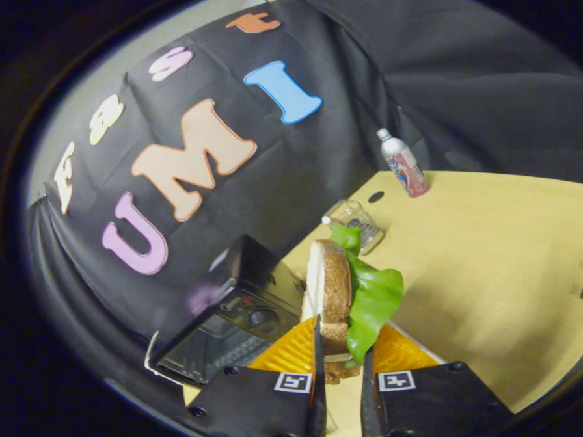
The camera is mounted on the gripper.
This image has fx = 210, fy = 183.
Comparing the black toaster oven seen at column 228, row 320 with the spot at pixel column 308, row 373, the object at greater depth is the black toaster oven seen at column 228, row 320.
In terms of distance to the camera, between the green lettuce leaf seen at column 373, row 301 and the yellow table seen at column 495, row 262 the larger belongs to the yellow table.
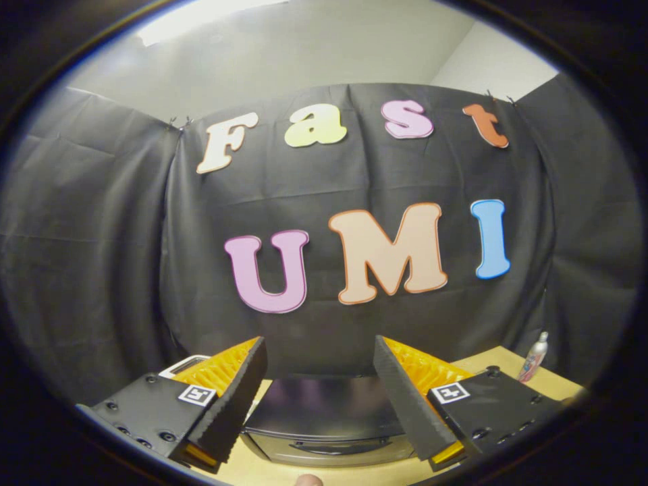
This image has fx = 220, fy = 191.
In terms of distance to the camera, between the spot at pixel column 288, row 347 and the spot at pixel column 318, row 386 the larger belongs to the spot at pixel column 288, row 347.
